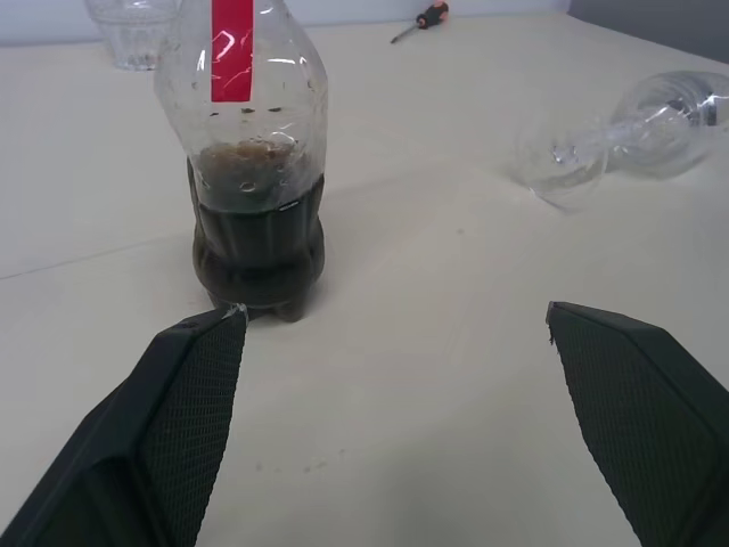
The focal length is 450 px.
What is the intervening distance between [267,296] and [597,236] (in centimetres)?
20.1

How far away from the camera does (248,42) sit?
137 mm

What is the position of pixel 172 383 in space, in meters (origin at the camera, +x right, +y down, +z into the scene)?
(-0.028, 0.016, 0.065)

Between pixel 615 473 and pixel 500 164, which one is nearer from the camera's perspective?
pixel 615 473

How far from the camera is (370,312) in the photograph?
211 millimetres

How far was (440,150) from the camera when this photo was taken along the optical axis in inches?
13.12

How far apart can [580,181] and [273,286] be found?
23.0 centimetres

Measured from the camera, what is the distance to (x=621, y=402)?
7.5 cm

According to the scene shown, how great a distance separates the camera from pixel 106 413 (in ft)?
0.200

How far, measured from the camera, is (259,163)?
0.509 feet

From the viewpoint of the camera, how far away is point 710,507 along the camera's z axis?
2.29 inches

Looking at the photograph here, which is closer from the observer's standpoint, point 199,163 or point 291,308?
point 199,163

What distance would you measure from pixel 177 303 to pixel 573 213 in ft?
0.784

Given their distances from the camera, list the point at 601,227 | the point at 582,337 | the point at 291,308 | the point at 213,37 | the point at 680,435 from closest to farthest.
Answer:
the point at 680,435
the point at 582,337
the point at 213,37
the point at 291,308
the point at 601,227

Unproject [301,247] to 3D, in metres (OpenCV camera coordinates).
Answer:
(-0.027, -0.012, 0.191)

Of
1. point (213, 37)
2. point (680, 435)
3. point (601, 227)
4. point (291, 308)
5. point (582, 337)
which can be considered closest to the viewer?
point (680, 435)

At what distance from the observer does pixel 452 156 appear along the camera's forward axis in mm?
329

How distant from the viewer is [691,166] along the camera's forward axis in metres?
0.343

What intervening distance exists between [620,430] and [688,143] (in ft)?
1.120

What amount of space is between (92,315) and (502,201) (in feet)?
0.785

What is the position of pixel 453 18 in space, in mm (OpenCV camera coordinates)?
(129, -372, 639)

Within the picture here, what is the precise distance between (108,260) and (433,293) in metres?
0.164

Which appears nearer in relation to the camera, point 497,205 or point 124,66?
point 497,205
